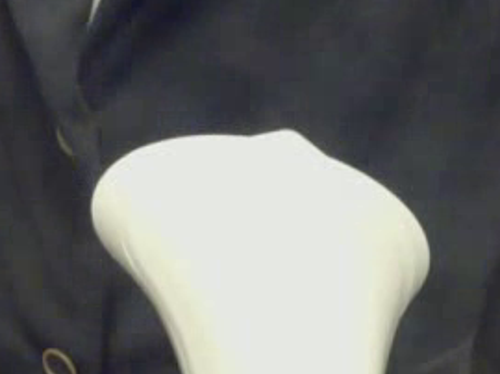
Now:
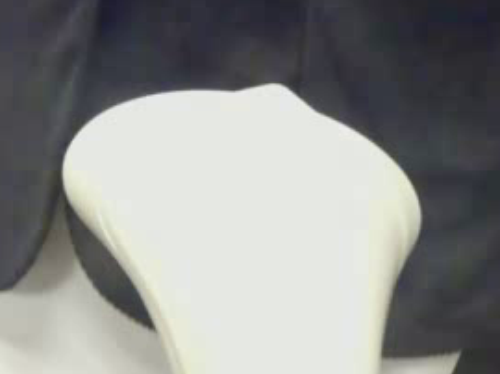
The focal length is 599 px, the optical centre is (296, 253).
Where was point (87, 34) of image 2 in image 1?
out of view
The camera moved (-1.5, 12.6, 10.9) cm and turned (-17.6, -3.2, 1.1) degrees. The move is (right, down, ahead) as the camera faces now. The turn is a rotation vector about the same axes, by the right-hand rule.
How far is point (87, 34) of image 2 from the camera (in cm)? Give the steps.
In image 1: out of view, so can't triangulate
Estimated depth ~ 19.6 cm
